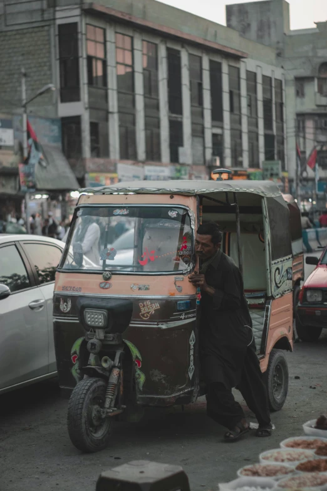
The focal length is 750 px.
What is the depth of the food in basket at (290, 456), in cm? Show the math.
Edges: (259, 455), (314, 455)
Physical size ≈ 35.9 cm
Size in pixels = 314 - 259 = 55 px
Distance from the camera = focal length * physical size / size in pixels = 750 * 35.9 / 55 = 489.5 cm
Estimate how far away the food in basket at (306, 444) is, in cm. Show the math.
Edges: (280, 444), (326, 443)
Physical size ≈ 31.8 cm
Size in pixels = sqrt((326 - 280)^2 + (444 - 443)^2) = 46 px
Distance from the camera = focal length * physical size / size in pixels = 750 * 31.8 / 46 = 518.5 cm
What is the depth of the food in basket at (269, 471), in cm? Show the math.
Edges: (239, 469), (294, 471)
Physical size ≈ 33.0 cm
Size in pixels = sqrt((294 - 239)^2 + (471 - 469)^2) = 55 px
Distance from the camera = focal length * physical size / size in pixels = 750 * 33.0 / 55 = 450.0 cm
